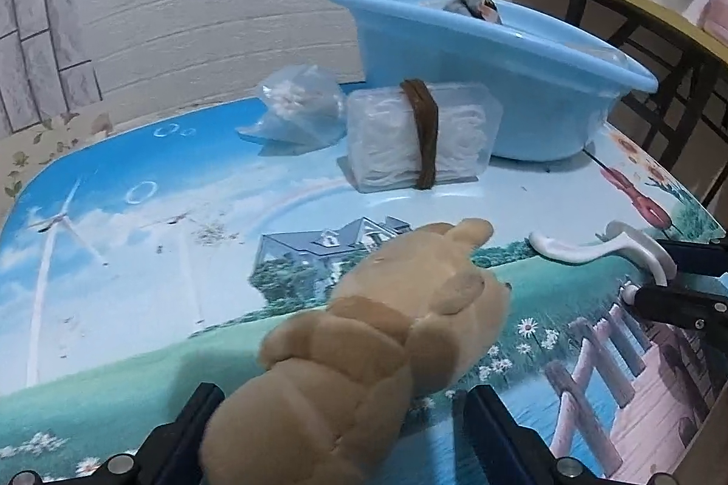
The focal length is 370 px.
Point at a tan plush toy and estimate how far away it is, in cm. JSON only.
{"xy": [353, 369], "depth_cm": 9.0}
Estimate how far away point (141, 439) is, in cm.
11.2
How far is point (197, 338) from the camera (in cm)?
13.9
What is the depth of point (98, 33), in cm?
44.2
